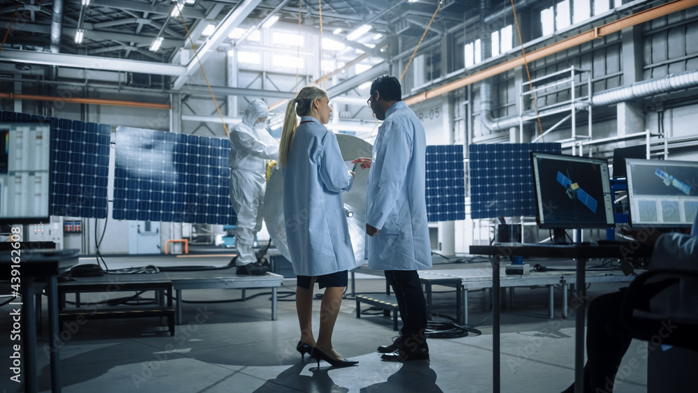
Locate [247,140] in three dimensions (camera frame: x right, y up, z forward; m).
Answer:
(-0.99, 0.54, 5.06)

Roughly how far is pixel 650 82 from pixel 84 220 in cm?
1549

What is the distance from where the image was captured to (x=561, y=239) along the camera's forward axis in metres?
2.93

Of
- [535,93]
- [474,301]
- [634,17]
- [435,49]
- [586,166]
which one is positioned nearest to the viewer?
[586,166]

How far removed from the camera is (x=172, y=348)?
12.6 feet

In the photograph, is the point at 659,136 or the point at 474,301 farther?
the point at 659,136

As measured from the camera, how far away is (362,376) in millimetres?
3045

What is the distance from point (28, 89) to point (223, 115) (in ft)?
18.9

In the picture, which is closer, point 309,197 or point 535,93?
point 309,197

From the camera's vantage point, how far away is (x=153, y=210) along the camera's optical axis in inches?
231

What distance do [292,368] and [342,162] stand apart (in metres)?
1.32

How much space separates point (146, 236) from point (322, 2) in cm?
902

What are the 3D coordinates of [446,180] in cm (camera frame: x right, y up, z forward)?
(128, 21, 684)

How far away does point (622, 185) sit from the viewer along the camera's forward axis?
524 centimetres

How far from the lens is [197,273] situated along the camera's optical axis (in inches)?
217

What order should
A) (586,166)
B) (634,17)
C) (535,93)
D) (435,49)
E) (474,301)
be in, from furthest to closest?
(435,49) → (535,93) → (634,17) → (474,301) → (586,166)

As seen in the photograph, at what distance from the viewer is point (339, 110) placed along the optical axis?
20516 mm

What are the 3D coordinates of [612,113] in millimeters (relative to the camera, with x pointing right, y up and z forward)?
(5348, 1686, 10578)

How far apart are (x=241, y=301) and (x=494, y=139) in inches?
360

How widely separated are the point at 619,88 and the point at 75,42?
42.6ft

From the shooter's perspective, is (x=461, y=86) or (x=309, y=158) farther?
(x=461, y=86)

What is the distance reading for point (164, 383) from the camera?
2900 mm

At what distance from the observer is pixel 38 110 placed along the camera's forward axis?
15609 millimetres
